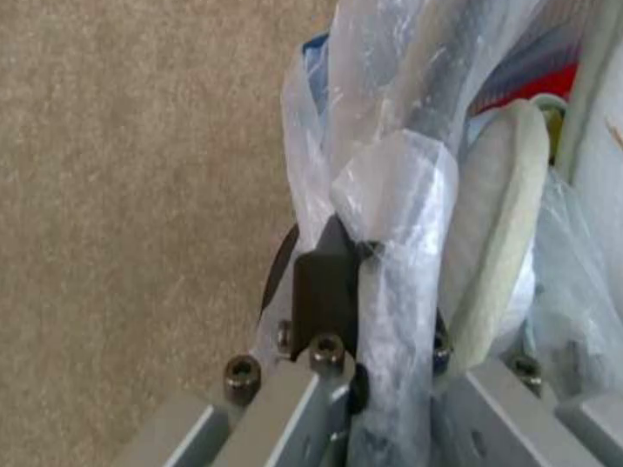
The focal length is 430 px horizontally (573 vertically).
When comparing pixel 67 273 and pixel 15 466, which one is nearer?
pixel 15 466

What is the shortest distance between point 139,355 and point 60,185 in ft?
0.443

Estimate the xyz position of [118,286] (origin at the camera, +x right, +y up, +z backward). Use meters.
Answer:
(-0.171, -0.035, -0.375)

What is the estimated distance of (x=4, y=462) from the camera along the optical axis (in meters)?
0.324

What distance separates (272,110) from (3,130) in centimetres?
24.9

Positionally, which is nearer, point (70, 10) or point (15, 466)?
point (15, 466)

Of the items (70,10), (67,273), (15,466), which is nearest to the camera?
(15,466)

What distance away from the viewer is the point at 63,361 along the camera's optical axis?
13.78 inches

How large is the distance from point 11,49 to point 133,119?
0.387ft

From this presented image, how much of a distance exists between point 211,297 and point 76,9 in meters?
0.256

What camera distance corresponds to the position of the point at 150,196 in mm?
401

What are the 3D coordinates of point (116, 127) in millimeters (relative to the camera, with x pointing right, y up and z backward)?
(-187, 76, -406)

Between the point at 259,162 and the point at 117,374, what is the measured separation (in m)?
0.202

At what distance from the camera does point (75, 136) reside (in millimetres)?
393

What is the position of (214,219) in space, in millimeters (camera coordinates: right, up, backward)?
(-95, 10, -415)

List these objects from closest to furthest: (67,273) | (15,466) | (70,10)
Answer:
(15,466) < (67,273) < (70,10)

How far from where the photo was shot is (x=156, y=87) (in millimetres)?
427

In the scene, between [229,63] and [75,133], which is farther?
[229,63]

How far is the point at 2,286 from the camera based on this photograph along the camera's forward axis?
348 millimetres

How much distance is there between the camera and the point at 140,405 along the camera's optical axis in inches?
14.38

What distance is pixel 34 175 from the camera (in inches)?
14.76

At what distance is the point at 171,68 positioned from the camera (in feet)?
1.434

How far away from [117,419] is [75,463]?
0.039 metres
